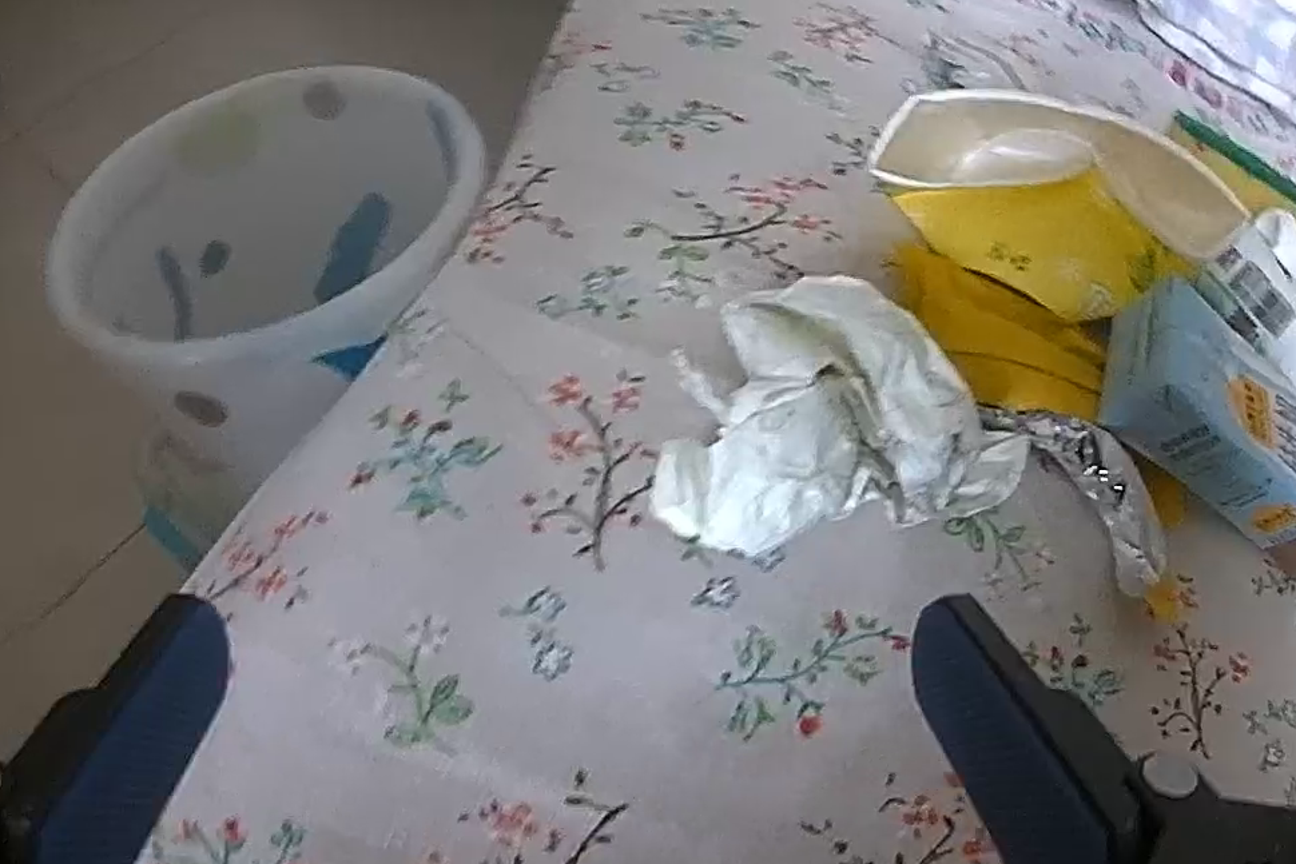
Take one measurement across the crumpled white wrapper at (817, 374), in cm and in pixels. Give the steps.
True span ≈ 6.6 cm
Edges: (798, 281), (847, 516)
Span in the image = √((847 − 798)² + (516 − 281)²) = 240 px
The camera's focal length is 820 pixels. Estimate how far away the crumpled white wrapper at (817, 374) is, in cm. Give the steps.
Distance = focal length × true span / span in the image = 820 × 6.6 / 240 = 22.6 cm
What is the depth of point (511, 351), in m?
0.250
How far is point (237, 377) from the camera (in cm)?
25.7
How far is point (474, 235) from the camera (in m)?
0.278
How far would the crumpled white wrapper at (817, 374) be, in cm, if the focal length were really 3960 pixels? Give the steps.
Distance = focal length × true span / span in the image = 3960 × 6.6 / 240 = 108.9 cm
